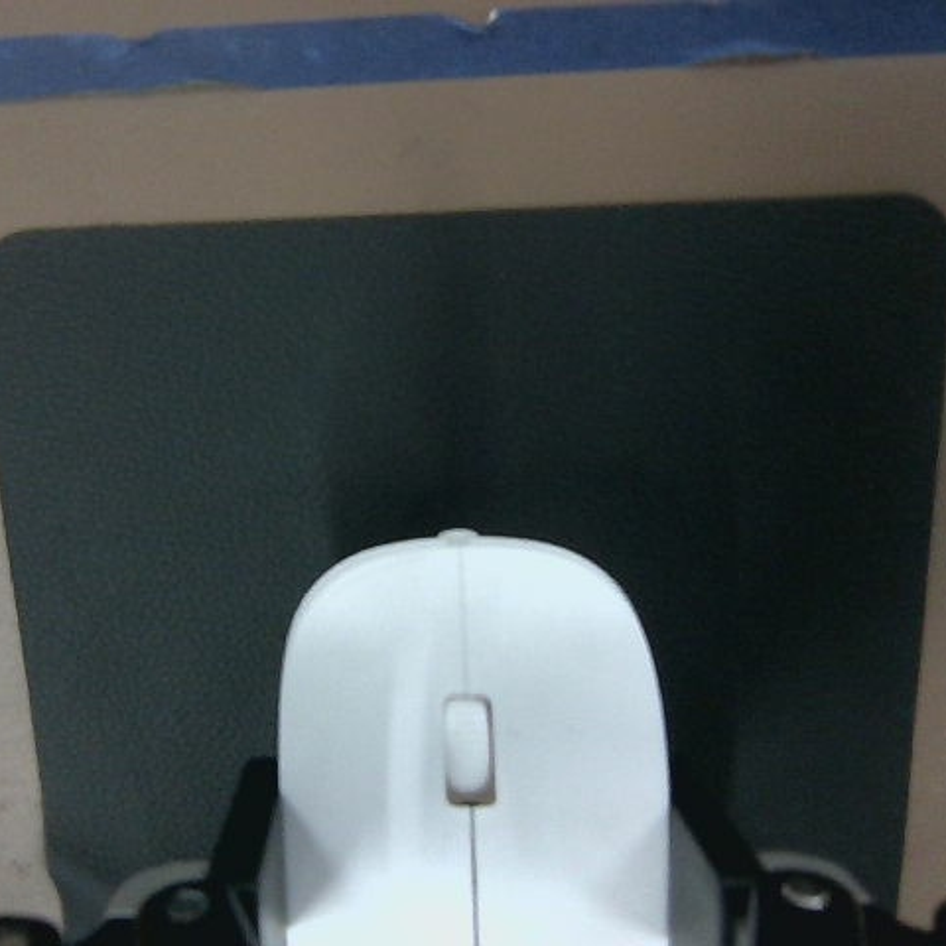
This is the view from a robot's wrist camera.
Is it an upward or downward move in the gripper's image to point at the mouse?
In the camera picture, the vertical way to aim at the mouse is up.
